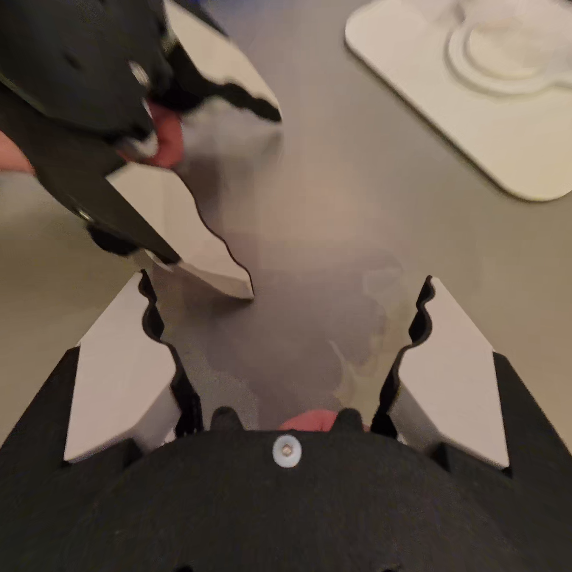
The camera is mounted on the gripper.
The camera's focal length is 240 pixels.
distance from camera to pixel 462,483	5 centimeters
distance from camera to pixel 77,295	17 centimeters
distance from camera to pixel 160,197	11 centimeters
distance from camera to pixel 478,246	16 centimeters
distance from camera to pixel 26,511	4 centimeters
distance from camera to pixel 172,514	4 centimeters
